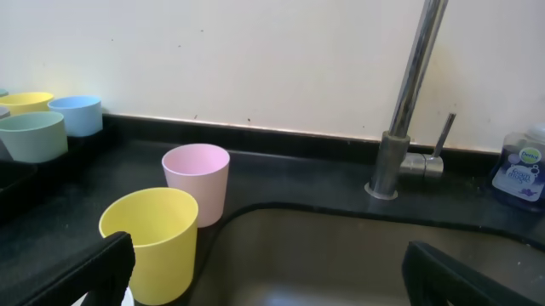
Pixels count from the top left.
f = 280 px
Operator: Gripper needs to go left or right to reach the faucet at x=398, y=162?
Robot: right
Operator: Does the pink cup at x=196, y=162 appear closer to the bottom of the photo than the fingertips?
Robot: no
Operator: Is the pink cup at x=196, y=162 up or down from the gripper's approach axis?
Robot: down
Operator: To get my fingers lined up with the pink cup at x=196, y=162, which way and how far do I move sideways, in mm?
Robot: left by 98 millimetres
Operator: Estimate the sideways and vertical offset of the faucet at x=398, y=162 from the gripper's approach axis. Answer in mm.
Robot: right by 171 millimetres, down by 118 millimetres
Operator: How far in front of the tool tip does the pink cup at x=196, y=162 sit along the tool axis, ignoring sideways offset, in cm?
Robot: approximately 22.7 centimetres
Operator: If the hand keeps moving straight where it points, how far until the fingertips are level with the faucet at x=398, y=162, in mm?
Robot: approximately 265 millimetres
